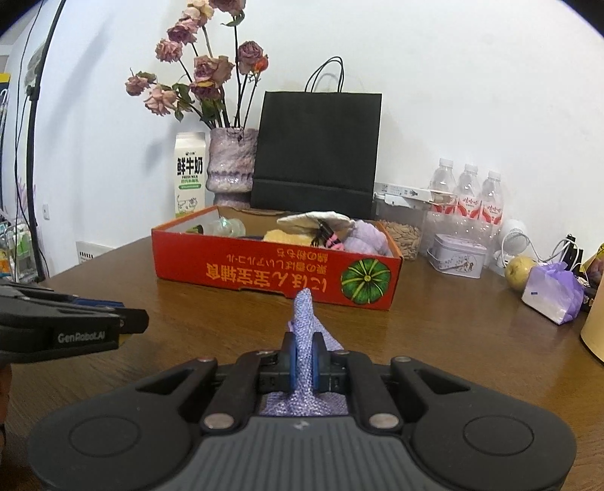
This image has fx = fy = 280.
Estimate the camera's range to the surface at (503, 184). 51.2 cm
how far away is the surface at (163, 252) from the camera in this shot 34.3 cm
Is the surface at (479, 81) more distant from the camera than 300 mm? yep
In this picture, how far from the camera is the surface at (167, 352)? 22.5 cm
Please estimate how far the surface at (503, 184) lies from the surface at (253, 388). 69.7 cm
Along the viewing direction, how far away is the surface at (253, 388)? 7.5 cm
